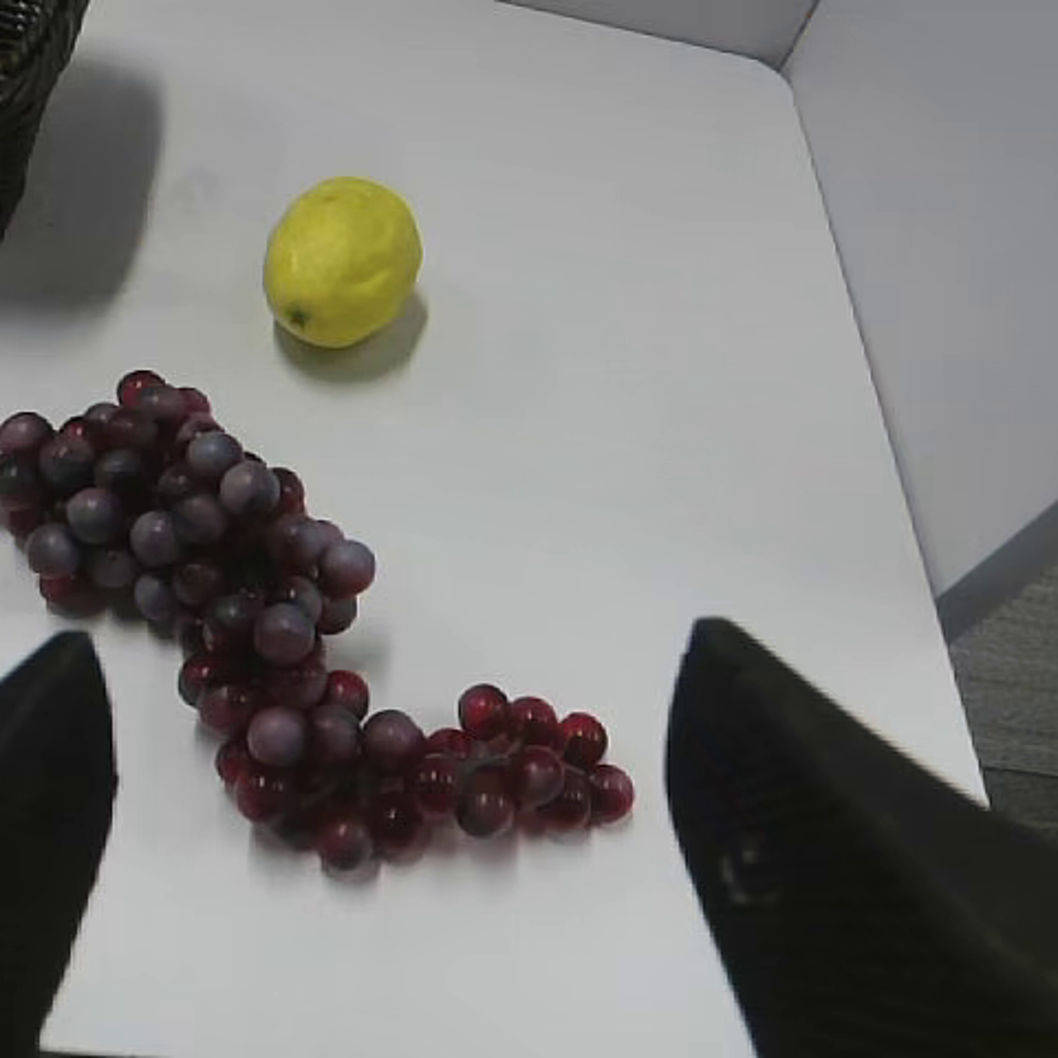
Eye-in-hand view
Operator: Would someone who claims the lemon lies right of the image centre be mistaken?
1. no
2. yes
Robot: 2
Operator: Which half of the picture (left or right) would you mask so that the lemon disappears?
1. right
2. left
Robot: 2
